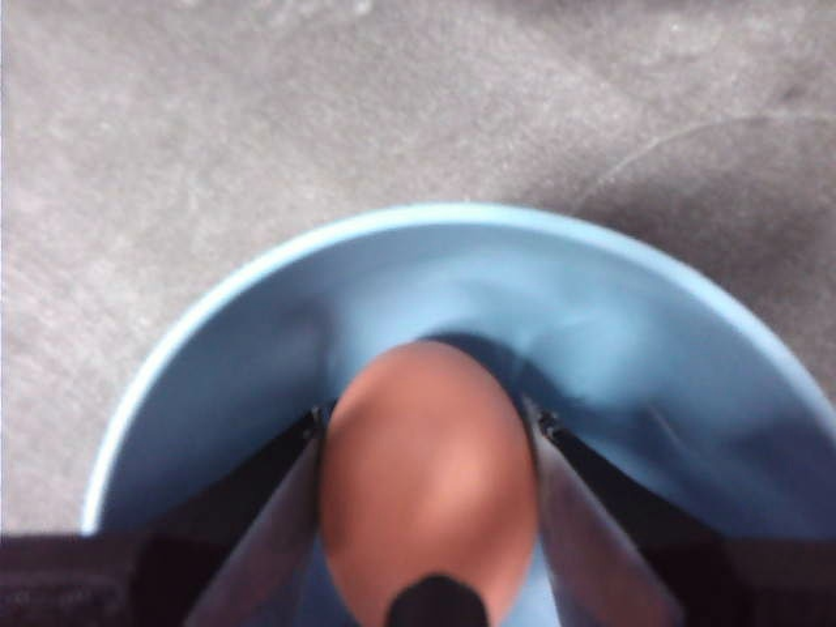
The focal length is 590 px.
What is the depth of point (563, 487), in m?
0.10
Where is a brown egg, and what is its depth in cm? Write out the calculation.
Position in the image: (427, 483)
Edge pixels: (320, 486), (534, 481)
Apparent size = √((534 - 320)² + (486 - 481)²) = 214 px
Physical size ≈ 4.1 cm
Distance from the camera = focal length × physical size / apparent size = 590 × 4.1 / 214 = 11.3 cm
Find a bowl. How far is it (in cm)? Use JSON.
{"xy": [591, 323], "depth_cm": 11.2}
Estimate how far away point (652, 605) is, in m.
0.07
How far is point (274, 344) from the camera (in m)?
0.12
